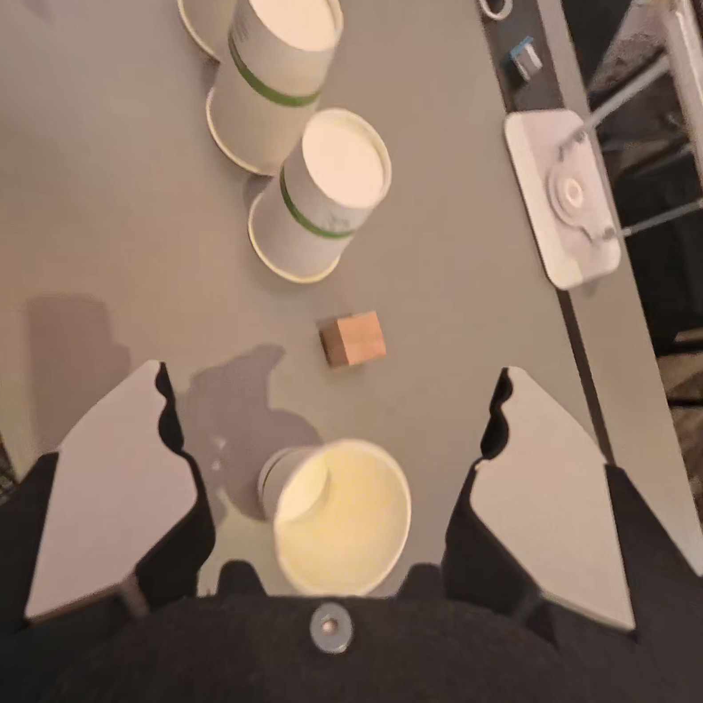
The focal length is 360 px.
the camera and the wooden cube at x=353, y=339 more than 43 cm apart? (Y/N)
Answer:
N.
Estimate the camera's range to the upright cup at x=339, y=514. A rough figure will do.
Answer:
26 cm.
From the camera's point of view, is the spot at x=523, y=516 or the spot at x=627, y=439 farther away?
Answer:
The spot at x=627, y=439.
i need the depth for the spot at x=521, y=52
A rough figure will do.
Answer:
50 cm.
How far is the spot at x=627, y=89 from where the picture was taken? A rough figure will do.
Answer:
44 cm.
